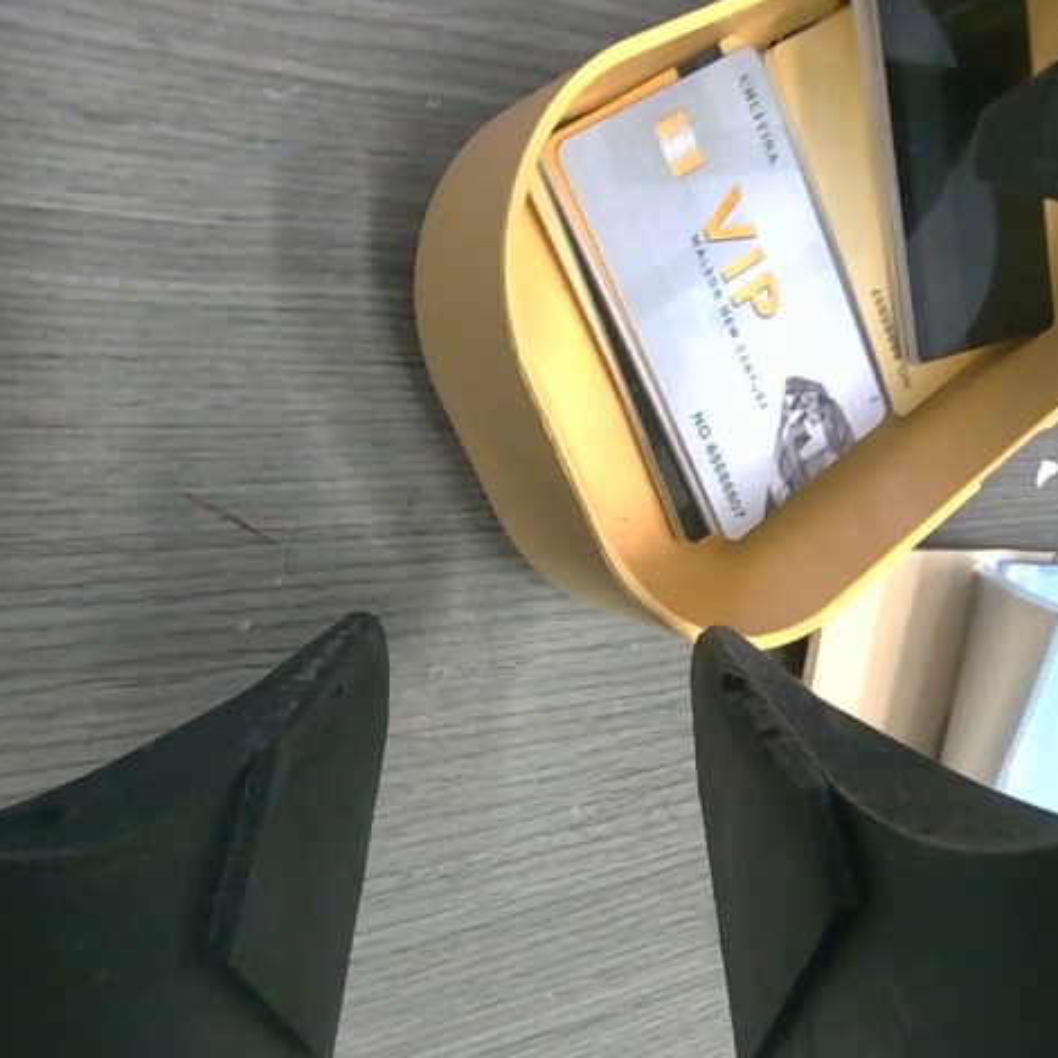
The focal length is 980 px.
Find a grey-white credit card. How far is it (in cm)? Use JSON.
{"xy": [674, 174], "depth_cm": 18.4}
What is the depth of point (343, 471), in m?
0.170
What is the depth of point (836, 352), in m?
0.210
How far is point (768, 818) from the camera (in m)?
0.089
